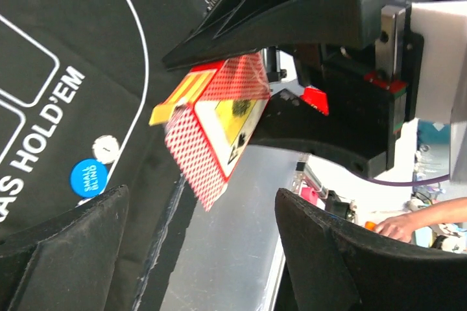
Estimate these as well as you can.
[request] To grab the blue chip, do I steer left or right?
[reply] Left.
[request] distance camera the blue chip
I need it in m. Round it.
[reply] ~0.37 metres.
